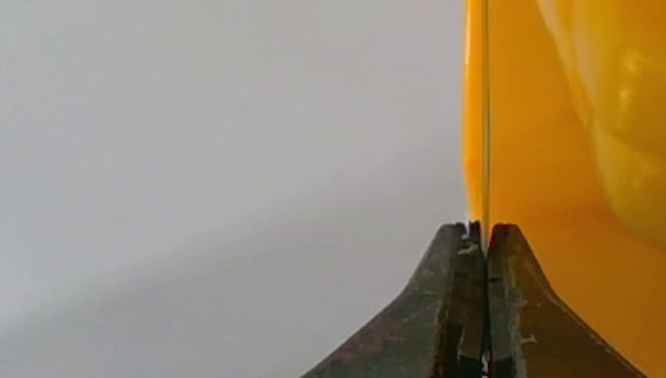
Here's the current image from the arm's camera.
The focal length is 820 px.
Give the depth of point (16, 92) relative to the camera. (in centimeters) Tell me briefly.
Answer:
The picture puts point (16, 92) at a depth of 59 cm.
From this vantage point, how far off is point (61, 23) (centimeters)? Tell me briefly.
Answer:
Point (61, 23) is at a depth of 55 cm.
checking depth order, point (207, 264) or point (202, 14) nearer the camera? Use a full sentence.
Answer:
For point (207, 264) versus point (202, 14), closer to the camera is point (202, 14).
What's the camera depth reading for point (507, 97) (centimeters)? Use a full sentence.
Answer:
Relative to the camera, point (507, 97) sits at a depth of 21 cm.
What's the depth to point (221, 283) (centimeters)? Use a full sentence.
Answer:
From the viewpoint of this photo, point (221, 283) is 74 cm away.
